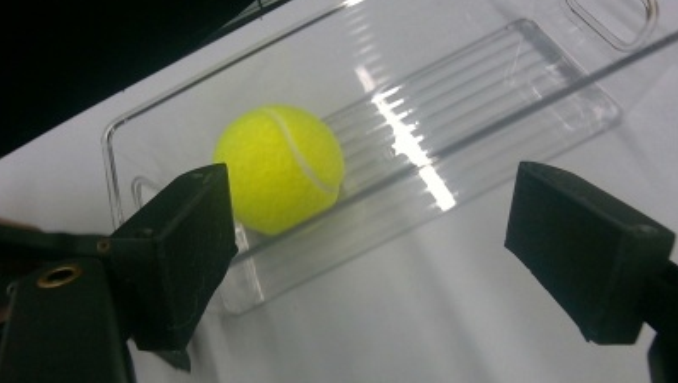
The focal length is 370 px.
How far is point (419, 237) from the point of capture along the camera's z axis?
20.3cm

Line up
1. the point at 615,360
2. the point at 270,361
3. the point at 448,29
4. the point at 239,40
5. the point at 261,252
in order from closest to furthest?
the point at 615,360 → the point at 270,361 → the point at 261,252 → the point at 448,29 → the point at 239,40

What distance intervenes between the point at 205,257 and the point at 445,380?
0.464 ft

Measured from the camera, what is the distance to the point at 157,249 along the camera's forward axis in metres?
0.068

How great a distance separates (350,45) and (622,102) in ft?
0.572

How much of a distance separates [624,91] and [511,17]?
0.085 m

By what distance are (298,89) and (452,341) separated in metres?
0.187

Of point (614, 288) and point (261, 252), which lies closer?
point (614, 288)

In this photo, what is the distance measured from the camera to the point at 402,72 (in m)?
0.249

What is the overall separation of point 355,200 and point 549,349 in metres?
0.122

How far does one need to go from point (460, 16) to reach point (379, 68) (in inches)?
2.75

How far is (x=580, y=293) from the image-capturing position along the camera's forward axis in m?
0.076

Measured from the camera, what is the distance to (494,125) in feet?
0.714

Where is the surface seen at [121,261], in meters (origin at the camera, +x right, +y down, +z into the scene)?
(-0.040, 0.013, 0.069)

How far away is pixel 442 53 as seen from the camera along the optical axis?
248mm

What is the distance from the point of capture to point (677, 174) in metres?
0.186

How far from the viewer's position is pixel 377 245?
0.677ft

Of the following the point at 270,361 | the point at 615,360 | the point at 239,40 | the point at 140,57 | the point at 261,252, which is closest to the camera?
the point at 615,360

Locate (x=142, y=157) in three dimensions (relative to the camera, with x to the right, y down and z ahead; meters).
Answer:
(-0.106, -0.018, 0.201)

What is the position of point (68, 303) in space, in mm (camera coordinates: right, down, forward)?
(-45, 19, 62)

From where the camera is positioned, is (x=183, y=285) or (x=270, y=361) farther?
(x=270, y=361)

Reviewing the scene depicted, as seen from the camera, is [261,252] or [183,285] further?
[261,252]

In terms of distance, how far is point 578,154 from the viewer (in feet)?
0.661
